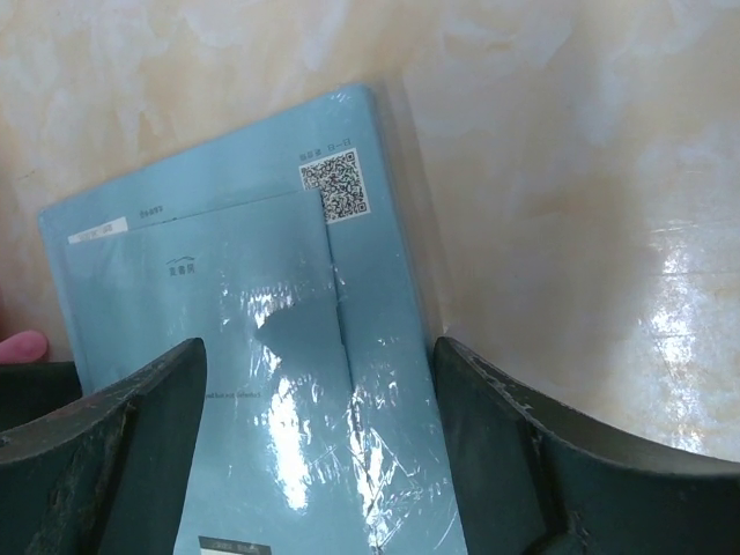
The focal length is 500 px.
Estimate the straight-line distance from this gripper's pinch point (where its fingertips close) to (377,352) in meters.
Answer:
0.02

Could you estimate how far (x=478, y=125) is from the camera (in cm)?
14.1

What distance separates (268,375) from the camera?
0.16 m

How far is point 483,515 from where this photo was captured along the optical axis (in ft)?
0.35

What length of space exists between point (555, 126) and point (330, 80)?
0.07m

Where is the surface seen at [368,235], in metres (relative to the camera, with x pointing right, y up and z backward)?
(-0.001, 0.012, -0.143)

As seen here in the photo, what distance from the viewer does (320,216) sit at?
147 mm

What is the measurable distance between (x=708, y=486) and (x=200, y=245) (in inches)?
5.87

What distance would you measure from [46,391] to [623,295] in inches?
8.37

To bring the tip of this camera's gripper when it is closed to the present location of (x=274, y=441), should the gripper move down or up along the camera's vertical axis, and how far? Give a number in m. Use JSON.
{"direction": "down", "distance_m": 0.032}

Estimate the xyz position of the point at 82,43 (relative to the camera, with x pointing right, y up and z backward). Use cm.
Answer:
(-11.3, 9.3, -18.9)

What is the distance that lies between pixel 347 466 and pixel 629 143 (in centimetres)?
11.9

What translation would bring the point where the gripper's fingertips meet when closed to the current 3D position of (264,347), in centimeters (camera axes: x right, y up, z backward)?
(-1.9, -0.1, -1.1)

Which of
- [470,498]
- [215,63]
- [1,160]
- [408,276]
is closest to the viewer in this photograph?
[470,498]

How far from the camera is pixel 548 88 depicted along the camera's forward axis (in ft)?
0.44

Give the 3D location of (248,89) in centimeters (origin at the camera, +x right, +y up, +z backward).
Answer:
(-4.1, 6.3, -16.5)

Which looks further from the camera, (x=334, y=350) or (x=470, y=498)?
(x=334, y=350)

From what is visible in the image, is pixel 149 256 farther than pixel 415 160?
Yes

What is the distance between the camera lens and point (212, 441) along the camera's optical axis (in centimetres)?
17.1

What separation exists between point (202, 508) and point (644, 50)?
0.641 feet

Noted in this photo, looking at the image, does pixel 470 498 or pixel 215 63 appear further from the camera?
pixel 215 63

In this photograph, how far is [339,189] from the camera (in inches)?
5.69

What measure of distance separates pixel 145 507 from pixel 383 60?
131 millimetres

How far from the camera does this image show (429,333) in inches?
5.94

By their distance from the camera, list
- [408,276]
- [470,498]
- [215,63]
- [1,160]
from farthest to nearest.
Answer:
[1,160] → [215,63] → [408,276] → [470,498]

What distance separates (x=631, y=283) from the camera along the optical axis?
0.13 metres

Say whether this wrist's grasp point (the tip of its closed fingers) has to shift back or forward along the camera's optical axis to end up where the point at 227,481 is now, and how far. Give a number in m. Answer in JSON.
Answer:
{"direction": "forward", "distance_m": 0.023}
